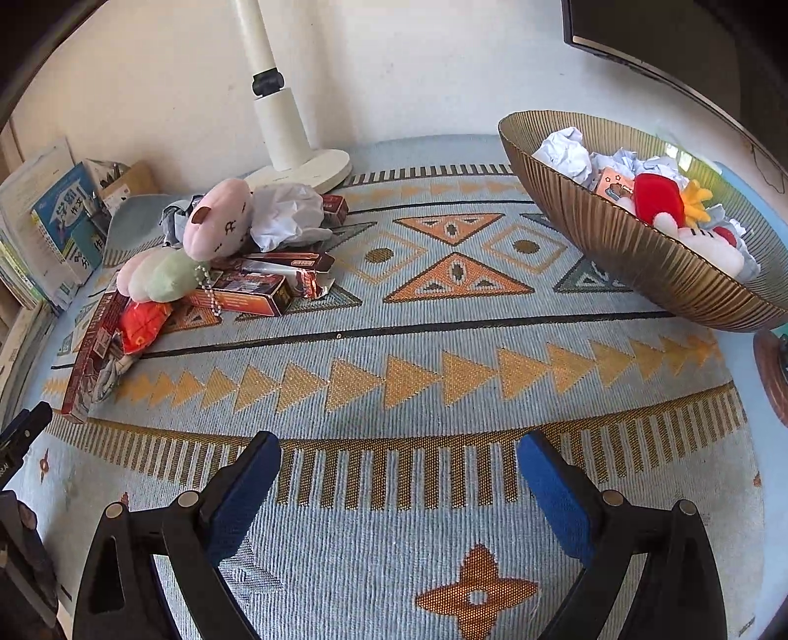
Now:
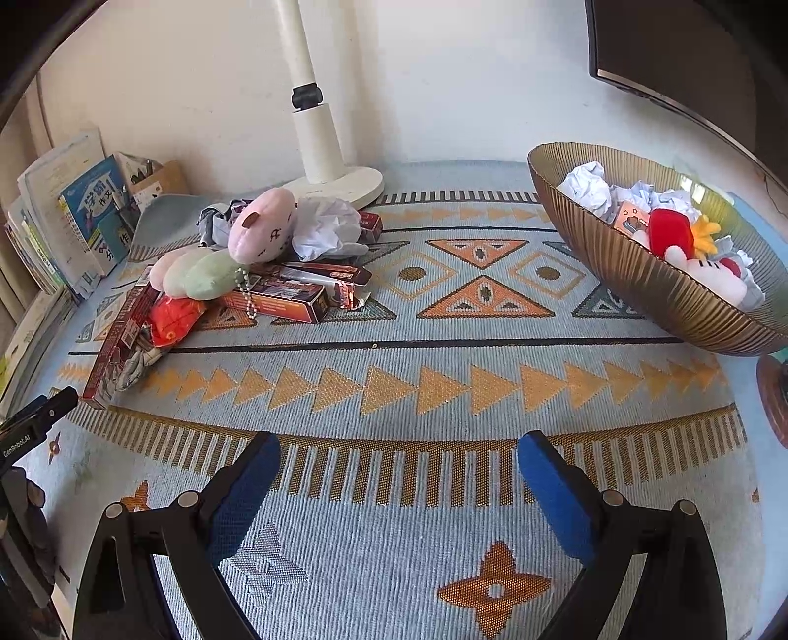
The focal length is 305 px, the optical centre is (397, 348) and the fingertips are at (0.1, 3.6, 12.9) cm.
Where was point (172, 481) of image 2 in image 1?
[149, 492]
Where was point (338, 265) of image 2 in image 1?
[300, 252]
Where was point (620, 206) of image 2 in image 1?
[601, 173]
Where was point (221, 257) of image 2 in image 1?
[181, 256]
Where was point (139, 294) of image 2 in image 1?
[109, 301]
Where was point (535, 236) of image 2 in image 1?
[511, 208]
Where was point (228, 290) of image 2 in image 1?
[191, 289]
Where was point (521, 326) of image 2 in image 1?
[498, 305]
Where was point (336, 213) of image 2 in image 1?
[294, 198]
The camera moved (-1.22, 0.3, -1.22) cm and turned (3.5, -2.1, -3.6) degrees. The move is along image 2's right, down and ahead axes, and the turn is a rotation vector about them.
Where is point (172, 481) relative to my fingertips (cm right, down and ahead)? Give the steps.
In image 1: (149, 492)
Lens distortion: too large to triangulate
Estimated depth ≈ 13.0 cm
Right of the camera ≈ -13.2 cm
Down from the camera ≈ 7.8 cm
Offset = (right, down, depth) - fingertips = (-13.2, 7.8, 13.0) - (0.1, 3.6, 12.9) = (-13.3, 4.2, 0.1) cm
Is that point where the fingertips would close? no
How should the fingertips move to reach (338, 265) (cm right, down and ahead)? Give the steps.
In image 1: (300, 252)
Lens distortion: too large to triangulate
Estimated depth ≈ 22.0 cm
Right of the camera ≈ -4.4 cm
Down from the camera ≈ -6.3 cm
Offset = (right, down, depth) - fingertips = (-4.4, -6.3, 22.0) - (0.1, 3.6, 12.9) = (-4.5, -9.9, 9.1) cm
Is that point where the fingertips would close? no
